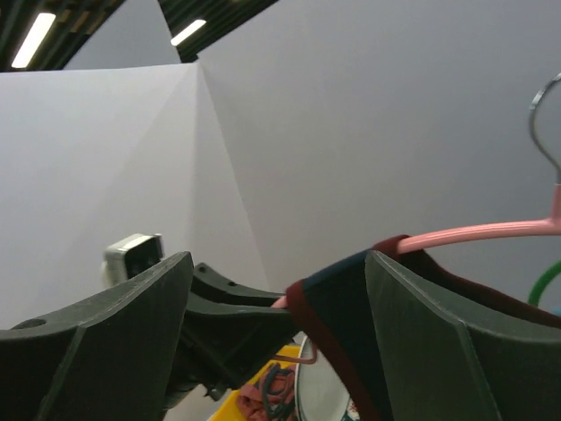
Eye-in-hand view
Which is the far one, the point at (26, 31) or the point at (461, 110)?
=> point at (26, 31)
What's the camera's distance to the point at (180, 394)? (Unit: cm) Digits only.
=> 32.5
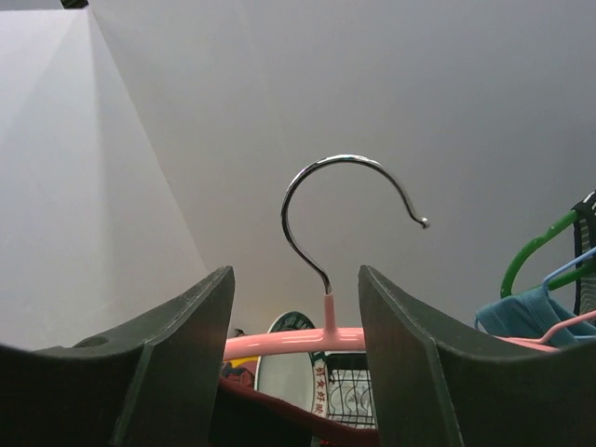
Which is the far one, the point at (482, 250) or the point at (549, 155)?
=> point at (482, 250)
What's the camera's distance to the point at (344, 136)? (Unit: cm) Digits only.
=> 73.2
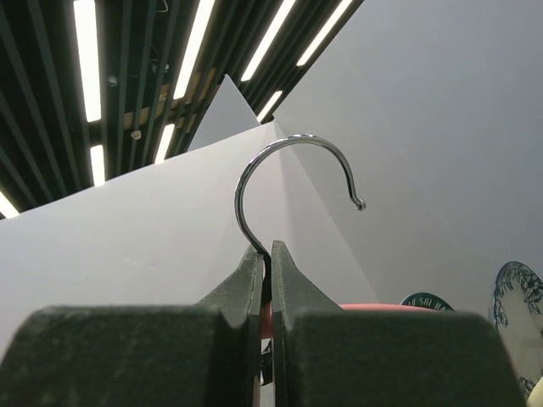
Which is the far one, the point at (316, 282) or the point at (107, 135)?
=> point at (107, 135)
What's the camera's distance to the point at (281, 26)? (Unit: cm) Digits only.
=> 285.9
